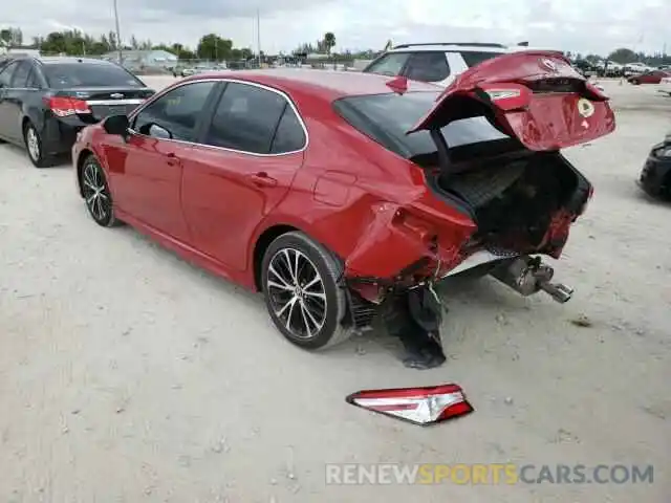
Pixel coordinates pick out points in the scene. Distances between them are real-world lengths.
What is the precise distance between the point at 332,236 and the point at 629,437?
70.6 inches

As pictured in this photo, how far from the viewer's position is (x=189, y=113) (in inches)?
171

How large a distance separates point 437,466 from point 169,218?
2825mm

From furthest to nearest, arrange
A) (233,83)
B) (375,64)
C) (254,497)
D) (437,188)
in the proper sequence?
1. (375,64)
2. (233,83)
3. (437,188)
4. (254,497)

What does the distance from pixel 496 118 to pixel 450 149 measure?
402mm

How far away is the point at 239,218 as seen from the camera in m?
3.77

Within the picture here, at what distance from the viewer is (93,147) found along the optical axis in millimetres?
5434

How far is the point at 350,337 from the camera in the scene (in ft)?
12.3

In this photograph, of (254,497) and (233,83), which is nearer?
(254,497)

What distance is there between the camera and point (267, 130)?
12.1 feet

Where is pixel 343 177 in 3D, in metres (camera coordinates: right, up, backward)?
(0.04, 0.40, -3.15)

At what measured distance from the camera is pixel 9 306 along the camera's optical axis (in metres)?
4.08

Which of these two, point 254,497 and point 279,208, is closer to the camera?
point 254,497

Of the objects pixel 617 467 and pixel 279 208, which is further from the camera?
pixel 279 208

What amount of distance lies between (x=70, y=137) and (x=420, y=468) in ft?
23.9

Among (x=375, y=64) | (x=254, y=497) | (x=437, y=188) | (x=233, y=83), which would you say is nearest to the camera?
(x=254, y=497)

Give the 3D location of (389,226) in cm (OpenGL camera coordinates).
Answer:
(27, 12, -290)

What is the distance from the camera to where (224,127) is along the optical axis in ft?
13.1

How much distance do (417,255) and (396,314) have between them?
0.71 metres

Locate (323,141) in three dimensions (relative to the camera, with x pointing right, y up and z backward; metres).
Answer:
(-0.07, 0.62, -3.32)

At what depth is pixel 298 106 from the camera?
3.54 meters

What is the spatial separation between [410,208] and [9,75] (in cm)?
895

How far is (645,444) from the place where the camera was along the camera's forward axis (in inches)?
111
